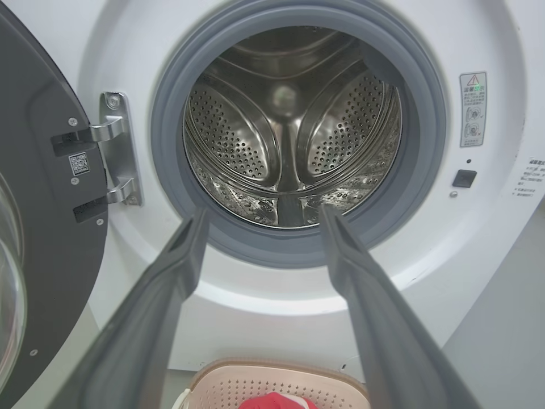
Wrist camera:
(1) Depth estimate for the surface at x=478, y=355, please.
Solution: 67.7 centimeters
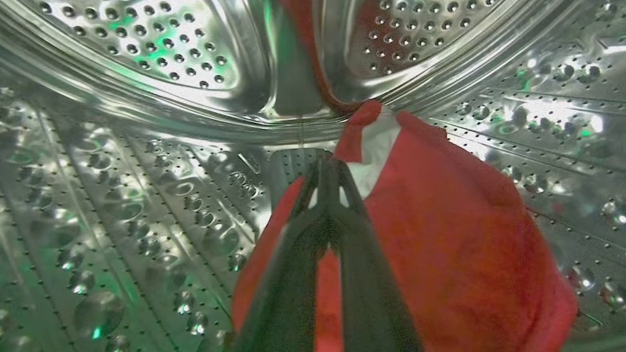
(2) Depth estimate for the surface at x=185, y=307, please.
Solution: 22.8 centimeters
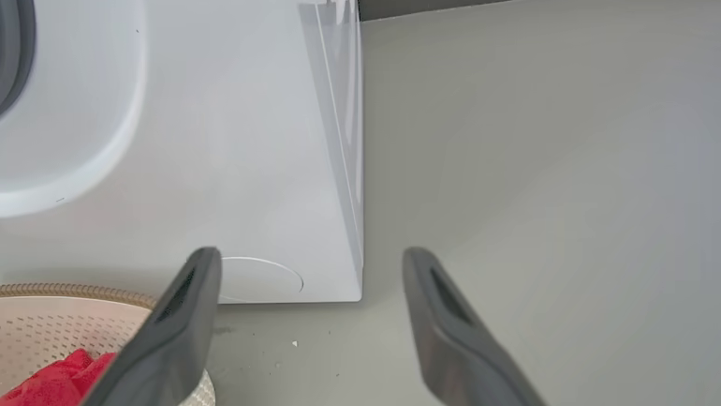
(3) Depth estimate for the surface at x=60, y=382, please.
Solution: 41.1 centimeters
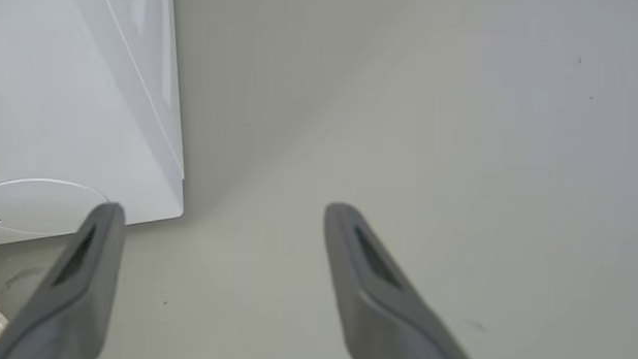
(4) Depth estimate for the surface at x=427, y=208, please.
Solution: 53.1 centimeters
